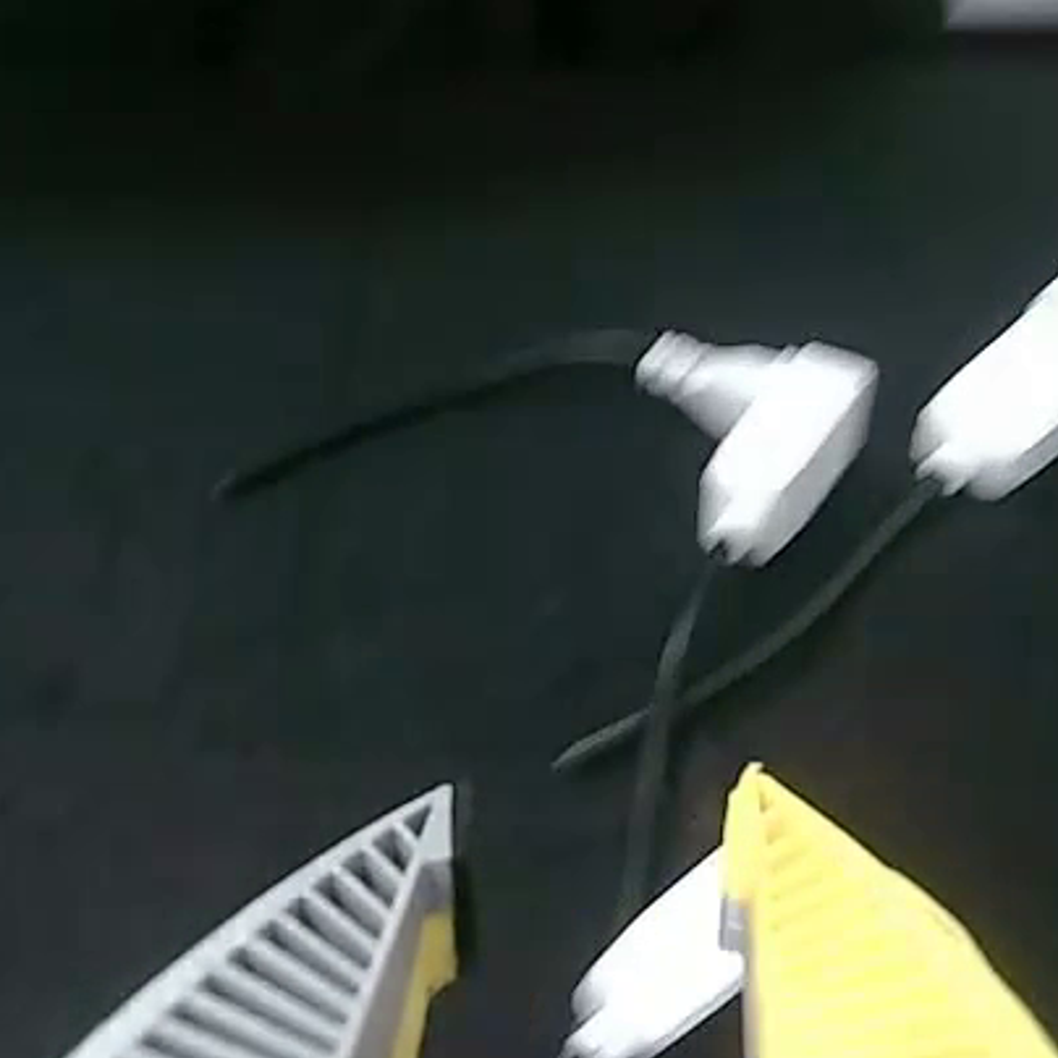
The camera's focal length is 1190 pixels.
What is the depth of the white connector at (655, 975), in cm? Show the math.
Real span: about 2.1 cm
Endpoints: (619, 935), (698, 1023)
Span in pixels = sqrt((698 - 619)^2 + (1023 - 935)^2) = 118 px
Depth = focal length * real span / span in pixels = 1190 * 2.1 / 118 = 21.2 cm
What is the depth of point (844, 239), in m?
0.355
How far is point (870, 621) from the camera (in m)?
0.280
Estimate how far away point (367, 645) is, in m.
0.281
